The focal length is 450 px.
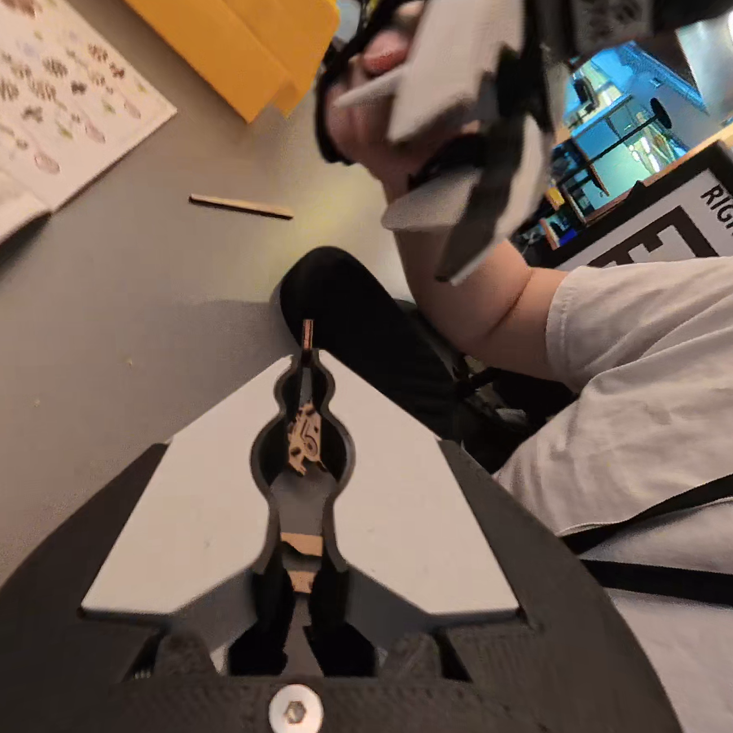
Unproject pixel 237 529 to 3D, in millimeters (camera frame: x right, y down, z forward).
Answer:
(-22, 28, 73)

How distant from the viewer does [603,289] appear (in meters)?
0.398

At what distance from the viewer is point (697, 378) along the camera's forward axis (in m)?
0.325

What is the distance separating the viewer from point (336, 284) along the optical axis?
31.6 centimetres

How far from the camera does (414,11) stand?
7.07 inches

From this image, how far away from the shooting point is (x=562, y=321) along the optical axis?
16.03 inches

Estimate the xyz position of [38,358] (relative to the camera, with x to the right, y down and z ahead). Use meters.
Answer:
(-0.118, -0.003, 0.148)

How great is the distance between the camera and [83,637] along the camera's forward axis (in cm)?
5.4

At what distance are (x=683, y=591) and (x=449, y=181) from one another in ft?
0.802

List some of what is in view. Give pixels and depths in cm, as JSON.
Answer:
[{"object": "thin wooden stick", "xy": [240, 206], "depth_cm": 29.9}]

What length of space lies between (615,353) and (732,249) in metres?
0.401

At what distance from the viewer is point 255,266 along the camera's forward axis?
0.285 meters

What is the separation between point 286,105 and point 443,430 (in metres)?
0.277

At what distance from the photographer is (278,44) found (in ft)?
1.090

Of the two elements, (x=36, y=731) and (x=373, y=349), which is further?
(x=373, y=349)

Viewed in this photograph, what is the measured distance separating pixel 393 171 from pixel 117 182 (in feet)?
0.460
